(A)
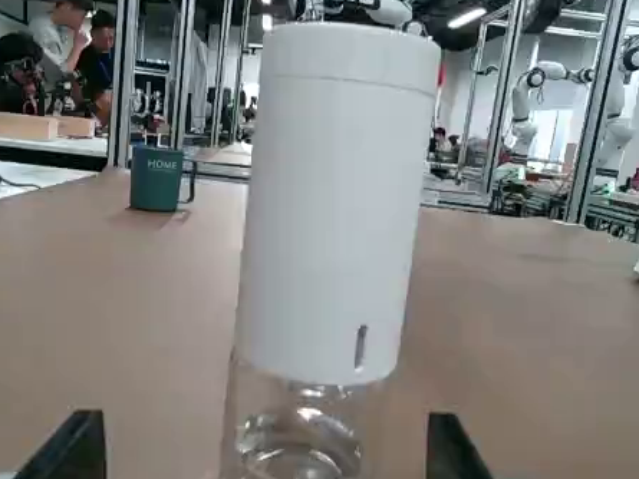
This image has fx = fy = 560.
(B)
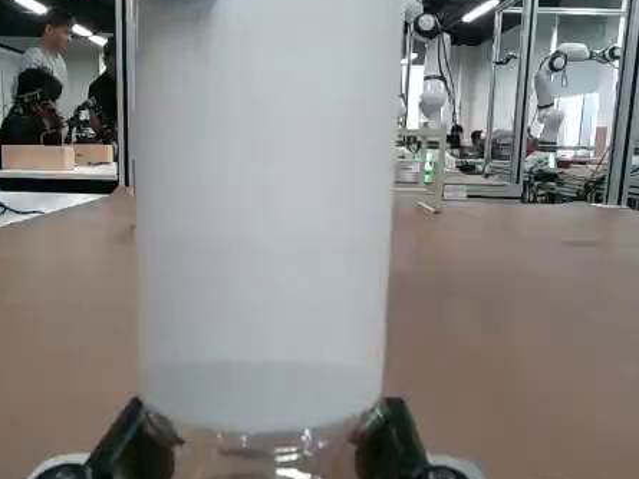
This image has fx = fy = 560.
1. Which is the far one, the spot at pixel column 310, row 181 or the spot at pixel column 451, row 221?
spot at pixel column 451, row 221
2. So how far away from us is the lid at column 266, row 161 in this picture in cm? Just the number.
9.9
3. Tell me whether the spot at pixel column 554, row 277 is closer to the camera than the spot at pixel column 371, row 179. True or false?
False
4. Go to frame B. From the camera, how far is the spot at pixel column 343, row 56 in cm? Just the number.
10.0
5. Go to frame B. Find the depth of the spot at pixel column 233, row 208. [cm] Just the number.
10.1
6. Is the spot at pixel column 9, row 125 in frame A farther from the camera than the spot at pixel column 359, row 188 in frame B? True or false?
True
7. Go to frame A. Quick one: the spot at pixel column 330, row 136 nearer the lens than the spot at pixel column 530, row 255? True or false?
True
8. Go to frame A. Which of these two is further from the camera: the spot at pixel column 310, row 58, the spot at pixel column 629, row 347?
spot at pixel column 629, row 347
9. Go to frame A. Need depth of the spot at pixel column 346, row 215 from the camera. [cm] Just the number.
16.6
